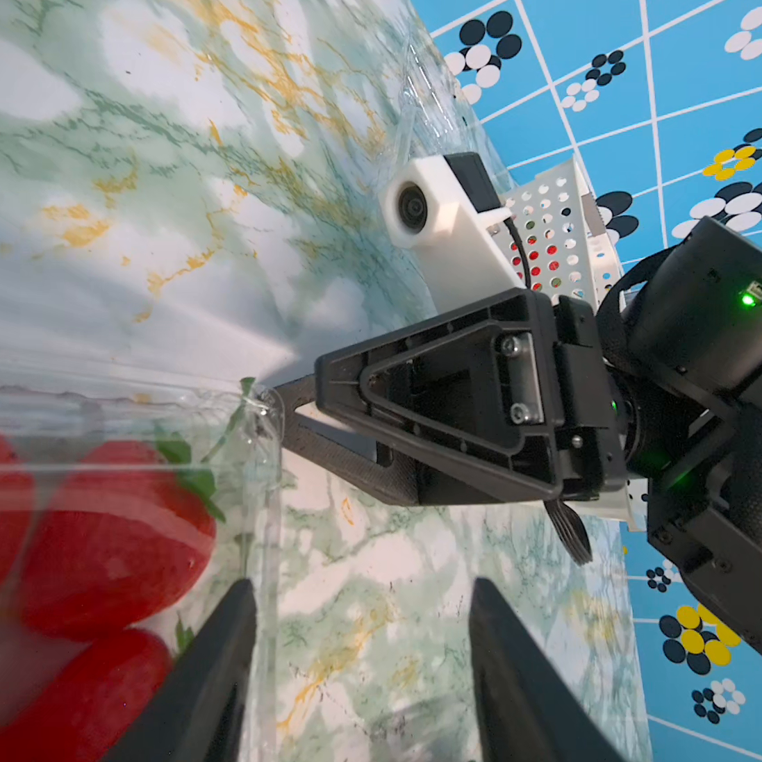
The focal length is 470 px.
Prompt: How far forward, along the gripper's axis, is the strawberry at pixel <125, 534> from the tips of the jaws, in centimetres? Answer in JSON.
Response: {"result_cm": 2.5}

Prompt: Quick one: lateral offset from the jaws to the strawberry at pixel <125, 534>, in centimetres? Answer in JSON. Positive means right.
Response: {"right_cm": -5.9}

